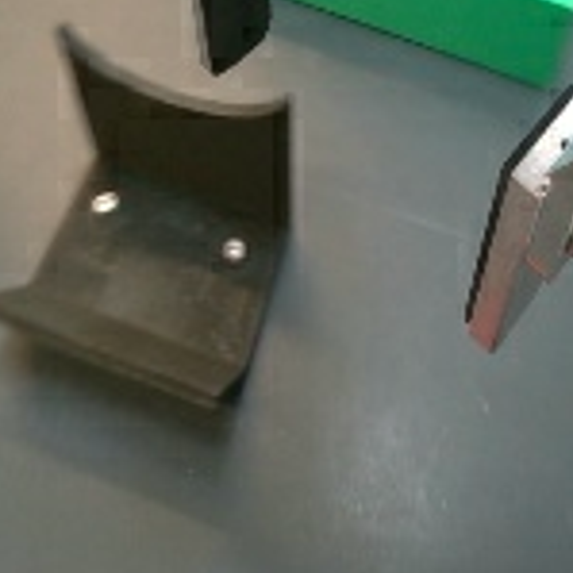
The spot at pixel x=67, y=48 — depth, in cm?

30.1 centimetres.

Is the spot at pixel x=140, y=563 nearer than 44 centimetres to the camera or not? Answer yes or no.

yes

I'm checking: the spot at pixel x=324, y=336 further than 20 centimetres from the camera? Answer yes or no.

yes

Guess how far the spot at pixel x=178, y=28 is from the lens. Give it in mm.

The camera is 408 millimetres from the spot at pixel x=178, y=28.

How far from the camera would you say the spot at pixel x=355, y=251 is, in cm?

Roughly 33.1 centimetres from the viewpoint.

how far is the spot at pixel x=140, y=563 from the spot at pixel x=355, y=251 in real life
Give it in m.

The distance is about 0.160 metres.

